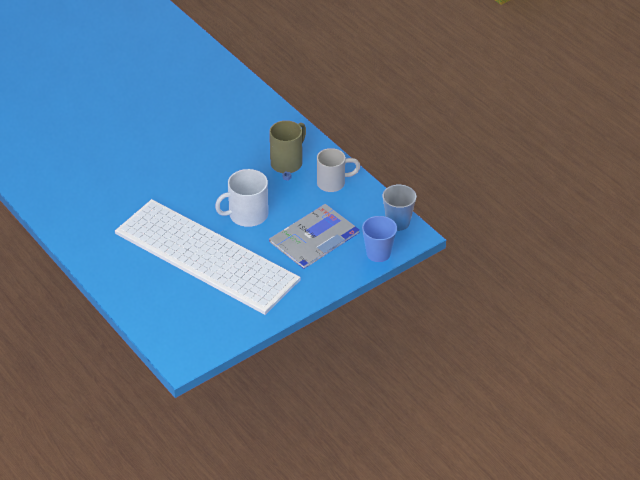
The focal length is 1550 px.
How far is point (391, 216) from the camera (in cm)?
356.1
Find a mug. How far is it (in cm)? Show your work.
Location: (333, 169)
Edge pixels: (338, 150), (338, 189)
Apparent size = 189 - 150 = 39 px
Real size ≈ 9.3 cm
Distance from the camera = focal length · real size / apparent size = 1550 · 9.3 / 39 = 369.6 cm
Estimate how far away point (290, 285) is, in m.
3.452
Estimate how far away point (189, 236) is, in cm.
355.7
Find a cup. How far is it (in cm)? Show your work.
Location: (399, 205)
Edge pixels: (399, 185), (399, 230)
Apparent size = 230 - 185 = 45 px
Real size ≈ 10.4 cm
Distance from the camera = focal length · real size / apparent size = 1550 · 10.4 / 45 = 358.2 cm
